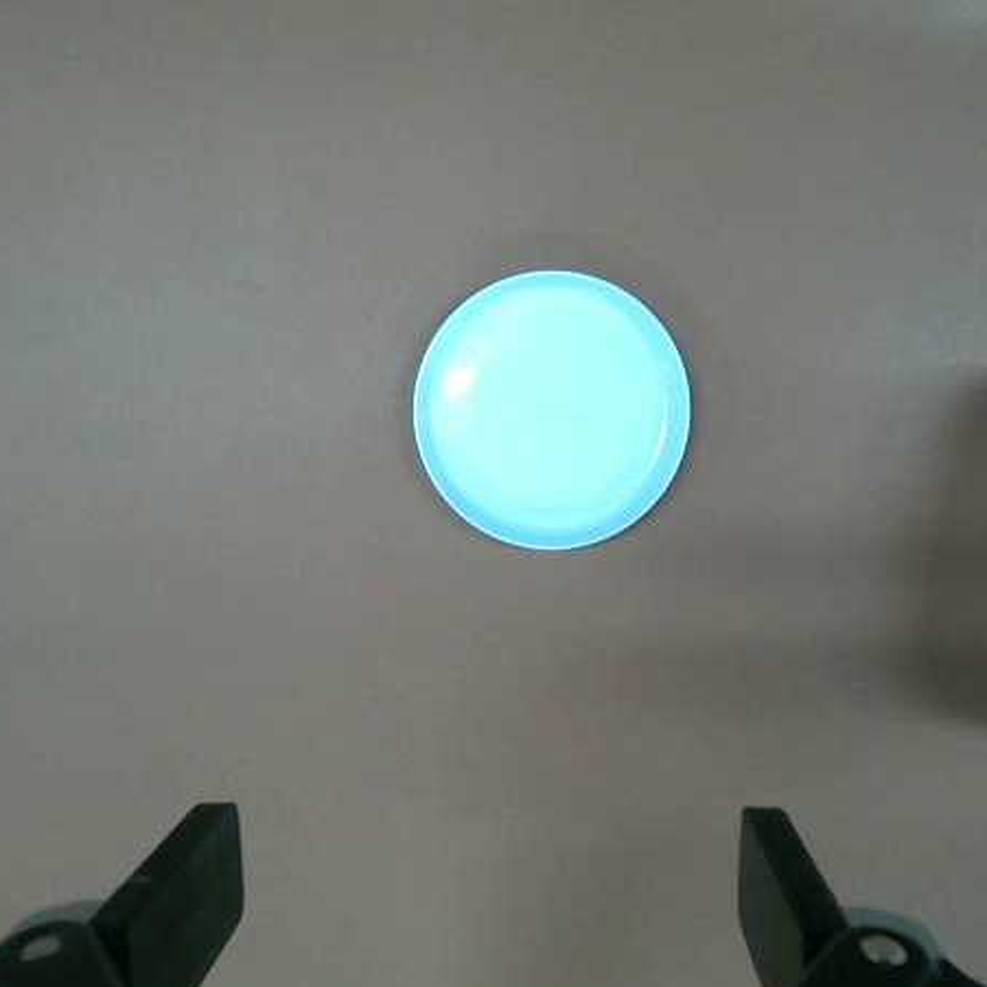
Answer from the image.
Find the true width of the light-blue plate.
7 inches
Let me know the depth of the light-blue plate.
23 inches
